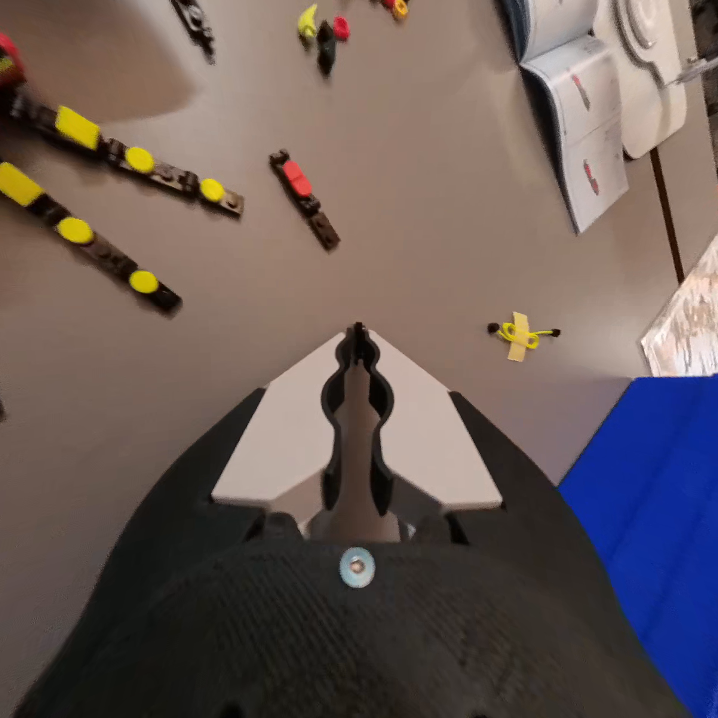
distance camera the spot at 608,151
26.2 centimetres

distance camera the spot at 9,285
10.0 centimetres

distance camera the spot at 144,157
11.1 centimetres

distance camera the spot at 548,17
20.7 centimetres

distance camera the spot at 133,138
11.5 centimetres

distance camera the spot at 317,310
15.0 centimetres

